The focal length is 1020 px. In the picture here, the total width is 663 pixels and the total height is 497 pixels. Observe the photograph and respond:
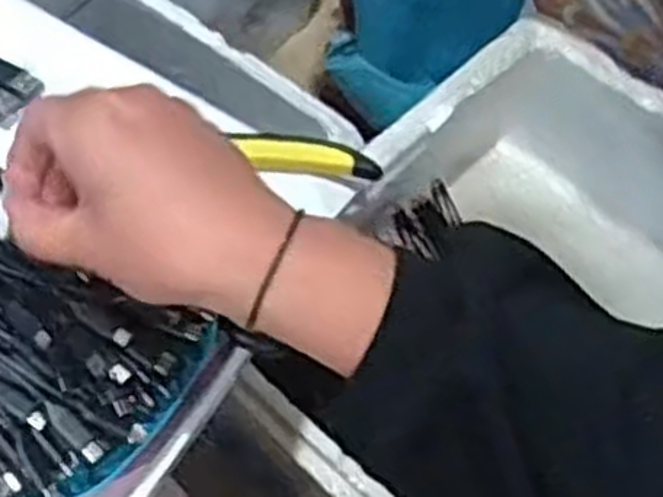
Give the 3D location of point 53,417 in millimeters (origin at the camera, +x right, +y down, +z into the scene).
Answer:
(-110, 67, 393)

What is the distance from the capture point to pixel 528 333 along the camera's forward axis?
0.363 m

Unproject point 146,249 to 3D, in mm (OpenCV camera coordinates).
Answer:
(-65, 0, 351)

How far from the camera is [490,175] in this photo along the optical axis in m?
0.987

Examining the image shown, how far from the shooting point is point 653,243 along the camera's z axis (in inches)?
37.73

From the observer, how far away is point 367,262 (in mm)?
356

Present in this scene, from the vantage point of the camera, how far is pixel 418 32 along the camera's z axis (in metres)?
0.936

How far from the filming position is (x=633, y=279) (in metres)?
0.988

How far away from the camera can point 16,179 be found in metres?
0.397

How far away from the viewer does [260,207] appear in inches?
13.92

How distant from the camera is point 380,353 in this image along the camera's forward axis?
0.364 m
